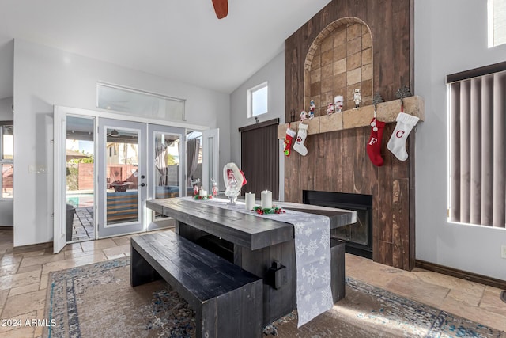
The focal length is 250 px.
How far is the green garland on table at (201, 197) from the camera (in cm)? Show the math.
Edges: (193, 197), (212, 197)
True span: about 22.1 cm
Span in pixels = 212 - 193 = 19 px
Distance from the camera = focal length * true span / span in pixels = 250 * 22.1 / 19 = 290.8 cm
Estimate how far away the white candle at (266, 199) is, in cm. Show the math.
Edges: (265, 189), (266, 208)
True span: about 15.1 cm
Span in pixels = sqrt((266 - 265)^2 + (208 - 189)^2) = 19 px
Distance from the camera = focal length * true span / span in pixels = 250 * 15.1 / 19 = 198.7 cm
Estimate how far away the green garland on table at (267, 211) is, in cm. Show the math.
Edges: (254, 210), (284, 209)
True span: about 22.7 cm
Span in pixels = sqrt((284 - 254)^2 + (210 - 209)^2) = 30 px
Distance from the camera = focal length * true span / span in pixels = 250 * 22.7 / 30 = 189.2 cm
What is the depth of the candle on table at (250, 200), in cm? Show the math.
Edges: (250, 192), (250, 210)
True span: about 15.5 cm
Span in pixels = 210 - 192 = 18 px
Distance from the camera = focal length * true span / span in pixels = 250 * 15.5 / 18 = 215.3 cm
